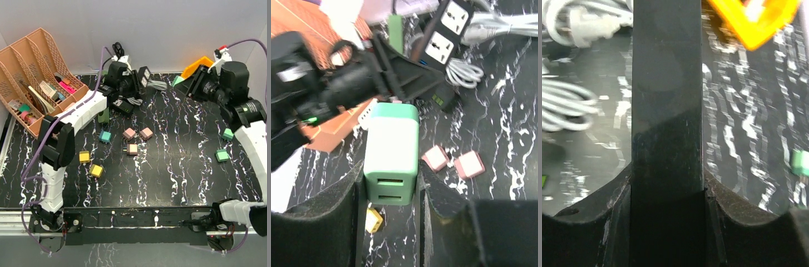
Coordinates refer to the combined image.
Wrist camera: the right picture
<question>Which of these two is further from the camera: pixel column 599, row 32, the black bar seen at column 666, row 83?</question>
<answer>Pixel column 599, row 32 is further away.</answer>
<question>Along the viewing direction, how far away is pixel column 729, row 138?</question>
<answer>Around 39.4 centimeters.</answer>
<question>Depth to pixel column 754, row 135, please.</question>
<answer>It's roughly 42.7 centimeters from the lens.</answer>
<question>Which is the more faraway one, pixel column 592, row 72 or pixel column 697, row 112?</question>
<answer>Farther: pixel column 592, row 72</answer>
